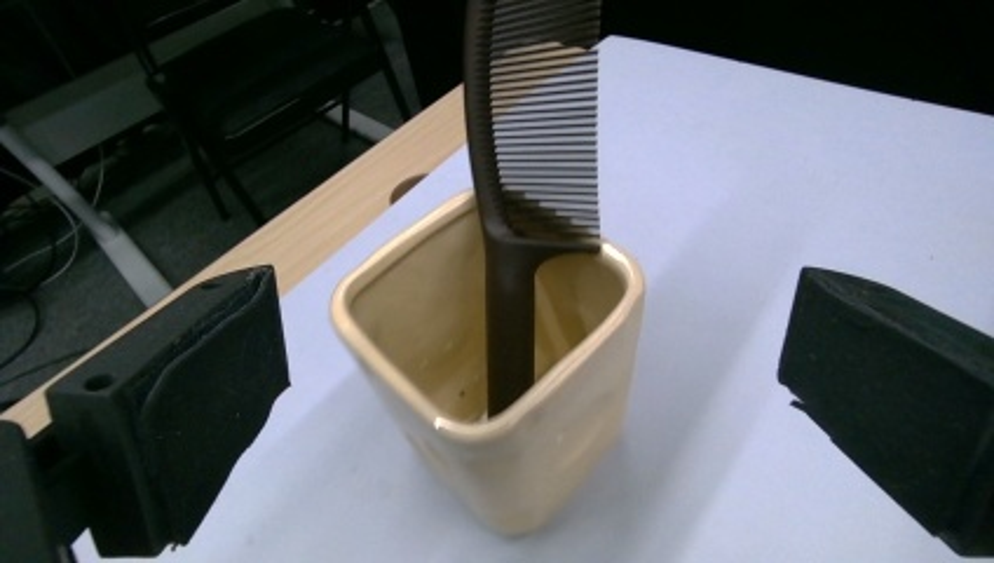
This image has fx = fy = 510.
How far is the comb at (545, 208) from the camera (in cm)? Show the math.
Actual size ≈ 3.9 cm
Edge pixels: (477, 208), (596, 208)
Size in the image = 596 − 477 = 119 px
Depth = focal length × actual size ÷ size in the image = 510 × 3.9 ÷ 119 = 16.7 cm
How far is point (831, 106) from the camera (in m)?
0.370
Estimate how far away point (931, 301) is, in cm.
25.9
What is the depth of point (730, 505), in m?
0.211
